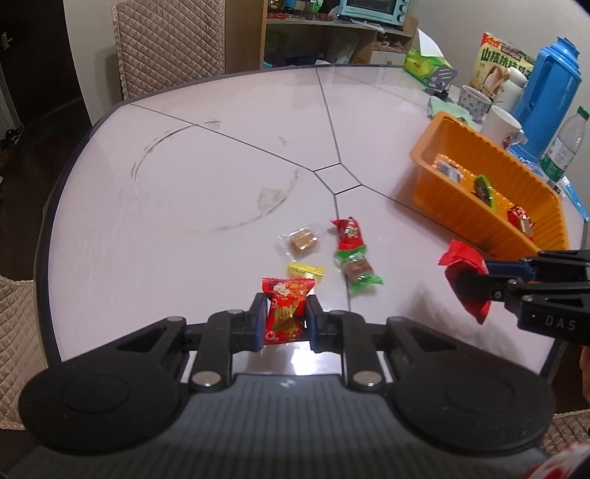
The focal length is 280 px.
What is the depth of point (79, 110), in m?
1.78
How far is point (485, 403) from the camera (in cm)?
4.1
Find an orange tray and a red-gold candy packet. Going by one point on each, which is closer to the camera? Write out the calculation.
Orange tray: pixel (449, 202), depth ≈ 28.0 cm
Red-gold candy packet: pixel (285, 320), depth ≈ 14.8 cm
Compare the depths: 14.8 < 28.0
Answer: red-gold candy packet
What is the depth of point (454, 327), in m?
0.23
